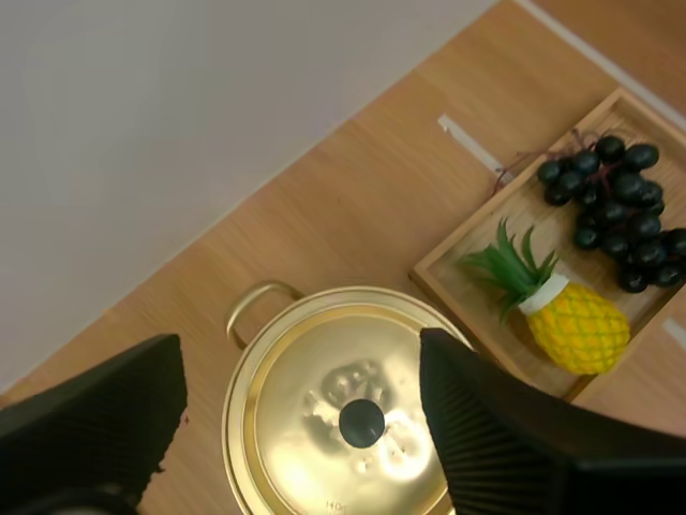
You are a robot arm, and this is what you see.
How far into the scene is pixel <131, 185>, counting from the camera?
25.2 centimeters
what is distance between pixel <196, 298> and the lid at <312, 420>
15.6 centimeters
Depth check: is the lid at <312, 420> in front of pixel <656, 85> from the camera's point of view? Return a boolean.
true
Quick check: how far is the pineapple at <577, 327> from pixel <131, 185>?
30.2 centimeters
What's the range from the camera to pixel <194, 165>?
28.3 centimeters
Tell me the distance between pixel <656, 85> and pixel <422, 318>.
35.1 centimeters
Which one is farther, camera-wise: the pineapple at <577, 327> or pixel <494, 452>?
the pineapple at <577, 327>
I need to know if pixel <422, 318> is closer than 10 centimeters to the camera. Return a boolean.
false
